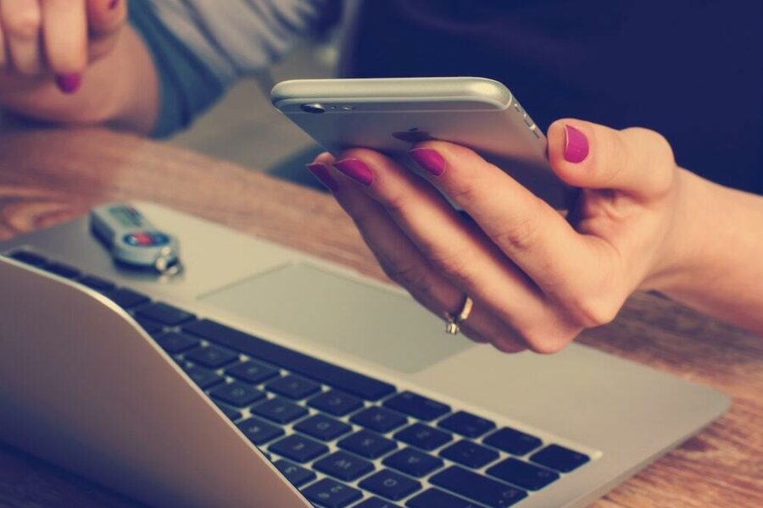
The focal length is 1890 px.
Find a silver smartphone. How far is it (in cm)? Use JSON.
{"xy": [423, 120], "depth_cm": 58.3}
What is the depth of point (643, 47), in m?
0.959
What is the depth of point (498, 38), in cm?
98.6
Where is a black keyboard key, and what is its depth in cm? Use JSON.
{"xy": [292, 360], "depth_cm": 68.8}
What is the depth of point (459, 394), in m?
0.679
